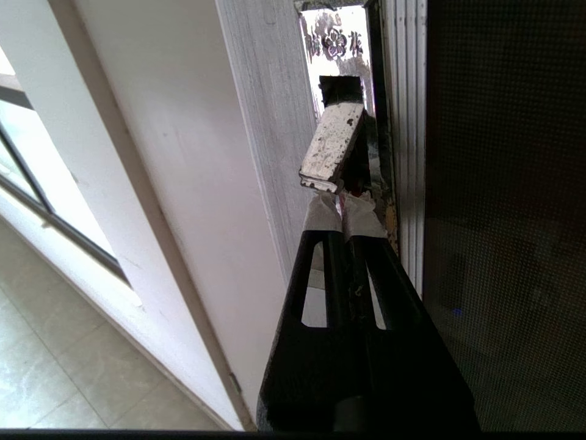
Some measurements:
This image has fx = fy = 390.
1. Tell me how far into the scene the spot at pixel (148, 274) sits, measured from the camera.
1092 mm
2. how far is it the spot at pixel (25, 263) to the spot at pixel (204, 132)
2792 mm
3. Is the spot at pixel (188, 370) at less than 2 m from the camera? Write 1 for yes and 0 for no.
1
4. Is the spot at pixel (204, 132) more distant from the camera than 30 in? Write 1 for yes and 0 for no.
0
